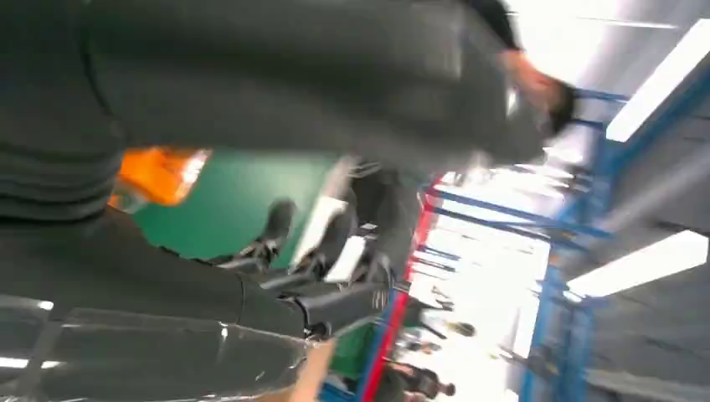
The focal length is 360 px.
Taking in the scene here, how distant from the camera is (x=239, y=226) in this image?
57.5cm

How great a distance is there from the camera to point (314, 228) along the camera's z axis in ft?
2.81

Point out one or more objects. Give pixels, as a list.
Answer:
- orange bottle (156,171)

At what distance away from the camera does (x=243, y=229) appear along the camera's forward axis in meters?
0.59

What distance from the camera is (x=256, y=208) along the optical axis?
0.61 meters

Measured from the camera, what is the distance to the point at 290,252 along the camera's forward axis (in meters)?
0.76
